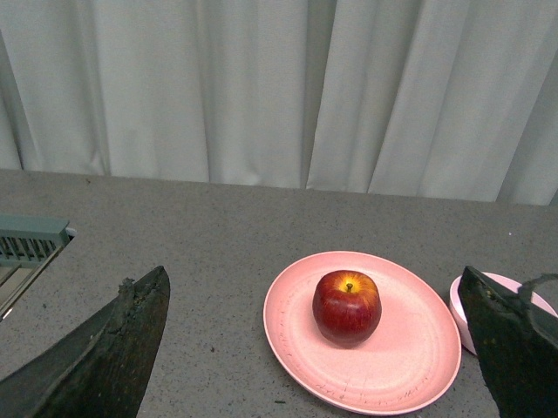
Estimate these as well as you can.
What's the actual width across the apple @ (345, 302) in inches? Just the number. 2.9
